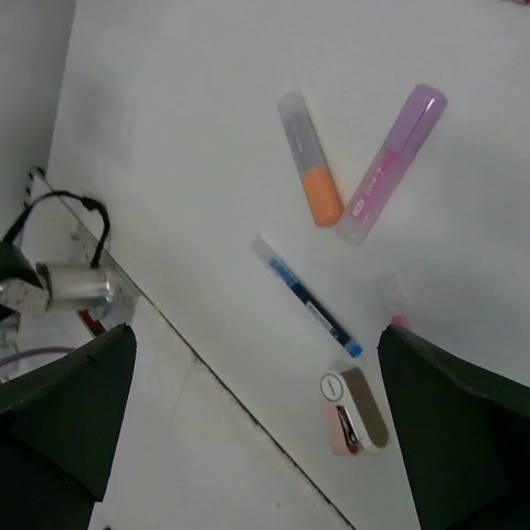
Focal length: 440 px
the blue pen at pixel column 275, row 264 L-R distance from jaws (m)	right: 0.014
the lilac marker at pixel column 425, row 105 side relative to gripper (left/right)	right
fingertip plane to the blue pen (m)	0.175
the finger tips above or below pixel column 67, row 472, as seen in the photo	above
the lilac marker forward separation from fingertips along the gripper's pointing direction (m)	0.181
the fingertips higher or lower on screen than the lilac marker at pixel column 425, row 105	lower
